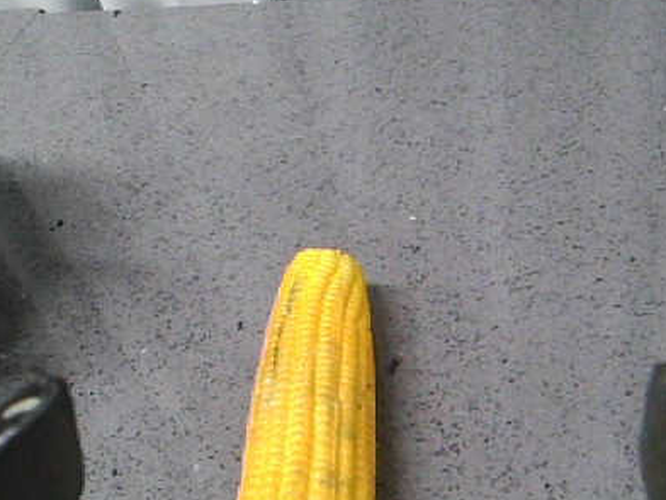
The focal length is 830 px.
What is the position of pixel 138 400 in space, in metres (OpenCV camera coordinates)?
(-0.089, 0.069, 0.390)

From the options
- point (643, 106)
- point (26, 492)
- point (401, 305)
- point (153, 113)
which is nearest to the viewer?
point (26, 492)

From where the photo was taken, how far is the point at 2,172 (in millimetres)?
535

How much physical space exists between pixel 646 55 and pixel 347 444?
34.4 cm

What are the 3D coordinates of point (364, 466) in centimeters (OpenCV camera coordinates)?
(1.2, 7.9, 30.9)

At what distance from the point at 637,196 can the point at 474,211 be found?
0.08m

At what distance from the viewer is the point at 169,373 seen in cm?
39.8

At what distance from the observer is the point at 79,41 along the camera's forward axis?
64.2 cm

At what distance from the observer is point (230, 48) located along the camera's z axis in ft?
1.98

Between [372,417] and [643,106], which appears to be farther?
[643,106]

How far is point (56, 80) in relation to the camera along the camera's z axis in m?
0.60

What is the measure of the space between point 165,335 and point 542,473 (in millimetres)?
190

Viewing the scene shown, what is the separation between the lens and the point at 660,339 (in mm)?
367

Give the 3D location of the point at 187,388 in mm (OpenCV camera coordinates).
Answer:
(-67, 63, 390)

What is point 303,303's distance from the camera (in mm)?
353

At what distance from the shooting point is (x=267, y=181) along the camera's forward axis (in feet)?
1.60

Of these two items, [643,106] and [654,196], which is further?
[643,106]

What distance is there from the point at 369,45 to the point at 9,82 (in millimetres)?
266

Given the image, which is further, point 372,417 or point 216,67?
point 216,67

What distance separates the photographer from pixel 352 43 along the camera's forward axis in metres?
0.58

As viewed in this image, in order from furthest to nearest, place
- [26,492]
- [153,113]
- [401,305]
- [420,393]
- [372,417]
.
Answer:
1. [153,113]
2. [401,305]
3. [420,393]
4. [372,417]
5. [26,492]

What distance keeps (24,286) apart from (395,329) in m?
0.20

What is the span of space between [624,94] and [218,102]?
259 mm
